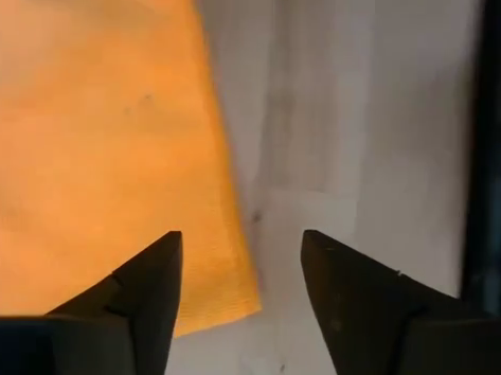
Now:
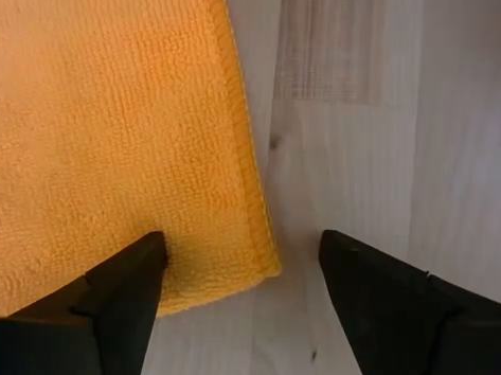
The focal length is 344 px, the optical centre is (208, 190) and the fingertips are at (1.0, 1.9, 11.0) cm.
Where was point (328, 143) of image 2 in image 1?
[297, 219]
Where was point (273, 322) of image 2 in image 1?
[254, 344]
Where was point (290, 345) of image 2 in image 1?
[266, 361]
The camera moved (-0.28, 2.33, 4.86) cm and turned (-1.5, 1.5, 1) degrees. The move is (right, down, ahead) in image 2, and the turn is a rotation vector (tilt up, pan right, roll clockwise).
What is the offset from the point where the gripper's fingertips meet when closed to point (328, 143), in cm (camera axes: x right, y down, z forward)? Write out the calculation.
In image 1: (297, 219)
Lens distortion: small
Without the rotation = (297, 219) rotated by (1.5, -1.5, -1) degrees = (288, 208)
Shift in y = 208 - 143 = 65 px
Pixels from centre = 208 - 190 = 18 px
Depth = (focal length * move down - pixels from centre * move ahead) / shift = (344 * 2.33 - 18 * 4.86) / 65 = (801.52 - 87.48) / 65 = 714.04 / 65 = 11.0 cm
Right of the camera = (x - centre x) * depth / focal length = (328 - 208) * 11.0 / 344 = 3.8 cm
Down from the camera = (y - centre y) * depth / focal length = (143 - 190) * 11.0 / 344 = -1.5 cm
From the fingertips = (right, down, depth) - fingertips = (3.8, -1.5, 11.0) - (1.0, 1.9, 11.0) = (2.8, -3.4, 0.0) cm
If I closed now, would that point be between the fingertips? no
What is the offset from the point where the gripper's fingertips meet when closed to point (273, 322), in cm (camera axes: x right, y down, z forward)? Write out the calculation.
In image 1: (254, 344)
Lens distortion: small
Without the rotation = (254, 344) rotated by (1.5, -1.5, -1) degrees = (247, 332)
Shift in x = 247 - 273 = -26 px
Pixels from centre = 247 - 208 = 39 px
Depth = (focal length * move right - pixels from centre * move ahead) / shift = (344 * (-0.28) - 39 * 4.86) / (-26) = (-96.32 - 189.54) / (-26) = -285.86 / (-26) = 11.0 cm
Right of the camera = (x - centre x) * depth / focal length = (273 - 208) * 11.0 / 344 = 2.1 cm
Down from the camera = (y - centre y) * depth / focal length = (322 - 190) * 11.0 / 344 = 4.2 cm
From the fingertips = (right, down, depth) - fingertips = (2.1, 4.2, 11.0) - (1.0, 1.9, 11.0) = (1.1, 2.3, 0.0) cm
If I closed now, would that point be between the fingertips? no
